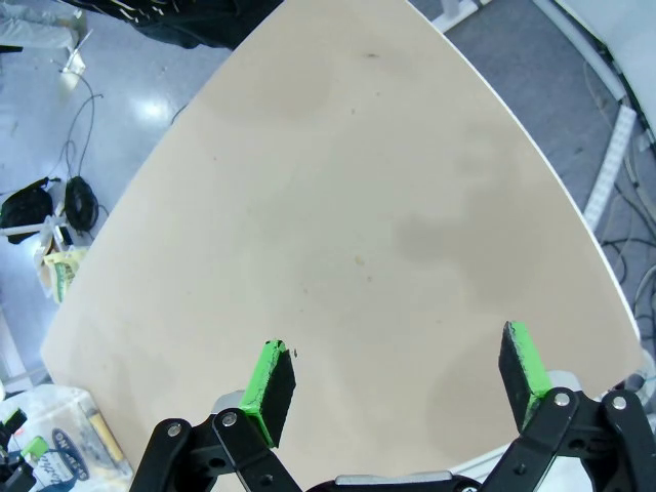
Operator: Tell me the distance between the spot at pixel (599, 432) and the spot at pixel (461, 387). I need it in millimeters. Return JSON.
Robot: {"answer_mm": 375}
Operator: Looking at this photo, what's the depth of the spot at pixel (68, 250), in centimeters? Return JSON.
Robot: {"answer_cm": 185.5}
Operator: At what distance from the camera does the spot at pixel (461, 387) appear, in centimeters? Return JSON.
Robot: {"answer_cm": 41.2}
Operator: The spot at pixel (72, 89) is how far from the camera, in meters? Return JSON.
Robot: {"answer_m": 1.663}
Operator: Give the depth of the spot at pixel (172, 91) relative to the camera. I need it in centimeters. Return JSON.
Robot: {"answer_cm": 146.2}
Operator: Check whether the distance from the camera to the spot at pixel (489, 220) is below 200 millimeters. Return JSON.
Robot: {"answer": false}
